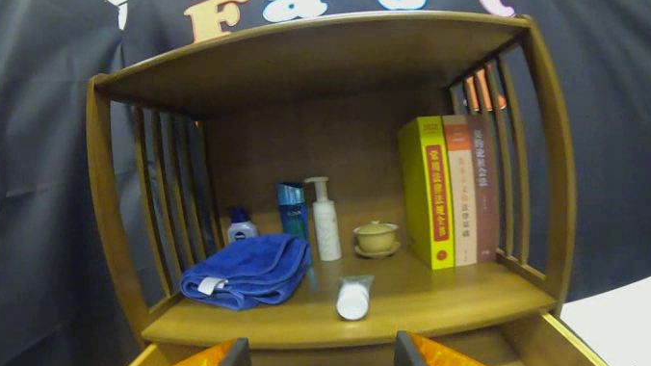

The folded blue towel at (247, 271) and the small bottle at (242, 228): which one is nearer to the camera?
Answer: the folded blue towel
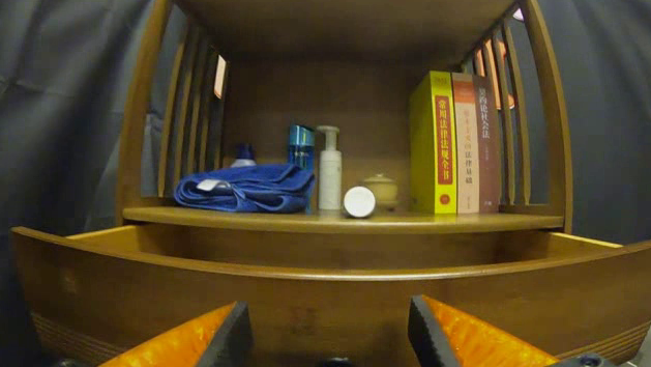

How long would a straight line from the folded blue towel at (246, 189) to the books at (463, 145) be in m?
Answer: 0.368 m
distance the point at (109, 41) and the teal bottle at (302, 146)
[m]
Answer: 0.777 m
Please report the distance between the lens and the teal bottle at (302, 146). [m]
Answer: 0.656 m
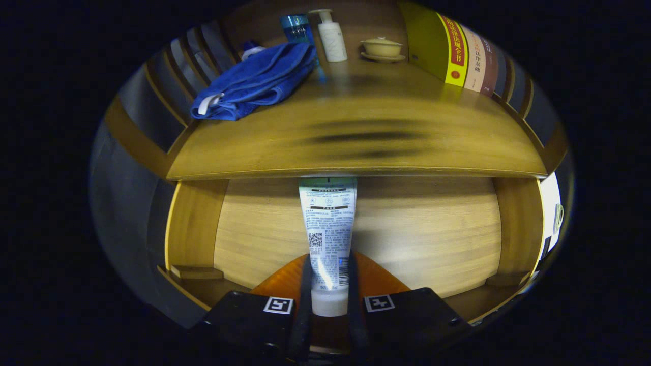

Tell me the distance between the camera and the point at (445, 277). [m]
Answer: 0.169 m
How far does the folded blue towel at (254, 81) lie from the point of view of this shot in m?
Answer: 0.144 m
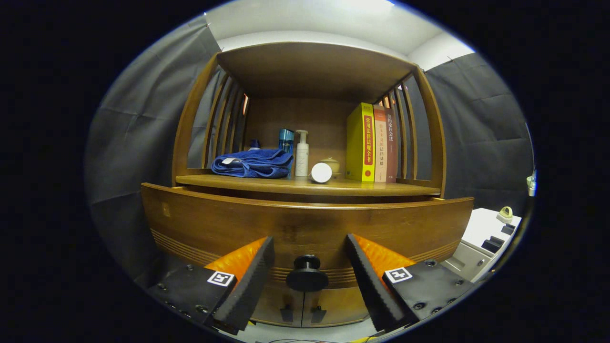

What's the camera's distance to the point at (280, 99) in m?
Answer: 0.567 m
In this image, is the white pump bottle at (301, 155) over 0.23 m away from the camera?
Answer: yes
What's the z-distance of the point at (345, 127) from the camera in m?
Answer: 0.580 m
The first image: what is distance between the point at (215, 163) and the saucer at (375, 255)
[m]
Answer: 0.408 m
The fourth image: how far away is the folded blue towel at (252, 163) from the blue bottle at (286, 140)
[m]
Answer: 0.220 m
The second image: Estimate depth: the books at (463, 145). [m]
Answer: 0.545 m
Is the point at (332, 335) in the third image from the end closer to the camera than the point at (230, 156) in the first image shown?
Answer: yes
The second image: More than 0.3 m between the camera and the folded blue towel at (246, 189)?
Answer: yes
